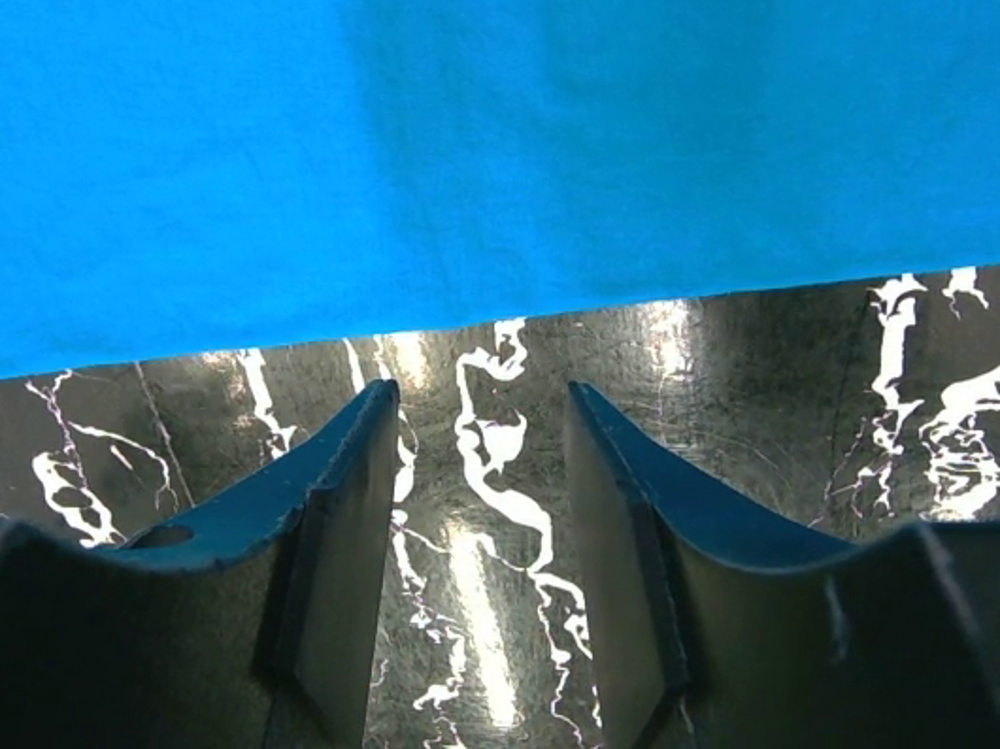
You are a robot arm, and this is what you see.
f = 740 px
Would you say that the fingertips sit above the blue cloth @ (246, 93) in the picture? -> No.
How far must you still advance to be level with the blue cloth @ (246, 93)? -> 8.8 centimeters.
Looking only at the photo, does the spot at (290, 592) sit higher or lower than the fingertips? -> Lower.
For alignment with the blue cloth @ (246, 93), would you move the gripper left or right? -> Left.
